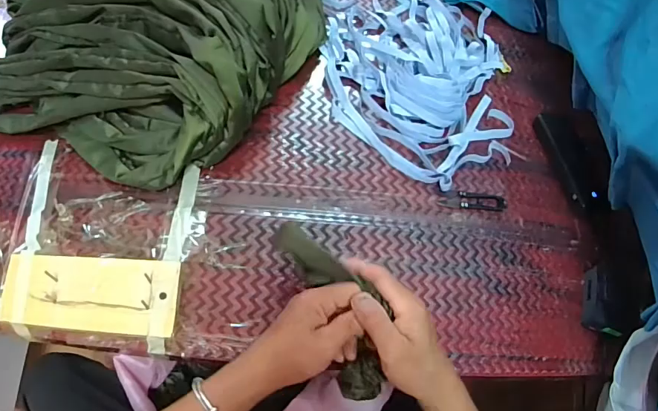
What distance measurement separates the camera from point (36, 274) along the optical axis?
41.0cm

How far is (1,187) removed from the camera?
47.8 cm

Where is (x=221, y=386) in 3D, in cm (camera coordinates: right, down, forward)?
(-8.2, 14.7, 34.4)

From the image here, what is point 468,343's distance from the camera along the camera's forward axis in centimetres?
48.7

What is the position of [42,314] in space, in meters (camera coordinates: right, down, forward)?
(-0.294, 0.113, 0.400)

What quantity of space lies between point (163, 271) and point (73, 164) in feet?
0.665

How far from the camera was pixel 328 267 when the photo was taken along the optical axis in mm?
439

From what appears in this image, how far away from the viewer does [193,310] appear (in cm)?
45.2

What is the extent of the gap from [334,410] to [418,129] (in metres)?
0.363

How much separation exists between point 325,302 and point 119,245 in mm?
247

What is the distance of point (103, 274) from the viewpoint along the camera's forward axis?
0.431 metres

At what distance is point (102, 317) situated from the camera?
0.415m

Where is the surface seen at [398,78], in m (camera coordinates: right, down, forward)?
(0.103, -0.170, 0.608)

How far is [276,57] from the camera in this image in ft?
1.749

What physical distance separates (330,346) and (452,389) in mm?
116

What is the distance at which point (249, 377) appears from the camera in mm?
346

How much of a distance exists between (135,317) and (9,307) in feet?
0.479
